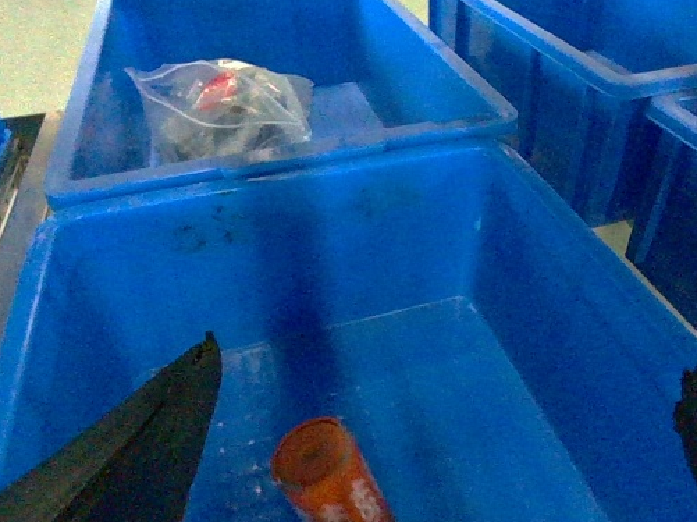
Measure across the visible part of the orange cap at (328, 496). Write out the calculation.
Real span ~ 4.3 cm
Opposite edges: (296, 513), (372, 474)
Apparent span = sqrt((372 - 296)**2 + (513 - 474)**2) = 85 px
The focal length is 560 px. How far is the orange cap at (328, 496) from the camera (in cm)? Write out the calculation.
Depth = focal length * real span / apparent span = 560 * 4.3 / 85 = 28.3 cm
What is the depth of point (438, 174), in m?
0.411
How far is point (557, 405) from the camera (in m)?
0.390
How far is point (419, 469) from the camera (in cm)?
38.4
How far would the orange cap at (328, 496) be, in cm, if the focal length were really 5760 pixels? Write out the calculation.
Depth = focal length * real span / apparent span = 5760 * 4.3 / 85 = 291.4 cm
